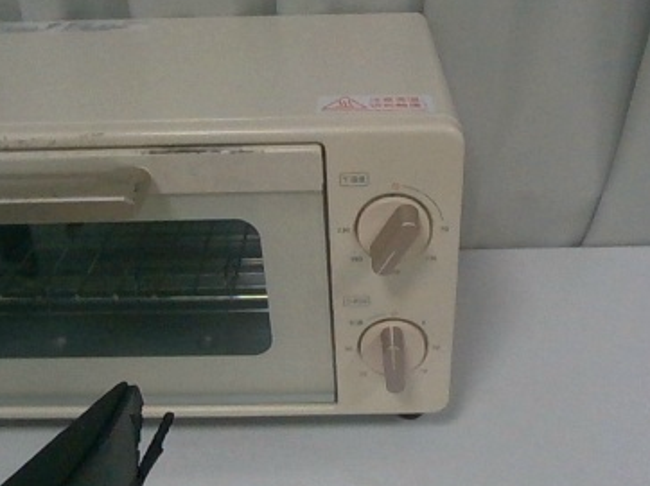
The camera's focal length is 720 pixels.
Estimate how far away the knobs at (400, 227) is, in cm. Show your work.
Actual span ≈ 3.5 cm
Endpoints: (363, 246), (427, 214)
Span in the image = √((427 - 363)² + (246 - 214)²) = 72 px
Distance from the camera = focal length · actual span / span in the image = 720 · 3.5 / 72 = 35.0 cm
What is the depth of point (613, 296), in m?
0.54
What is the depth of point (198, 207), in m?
0.34
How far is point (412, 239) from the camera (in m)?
0.33
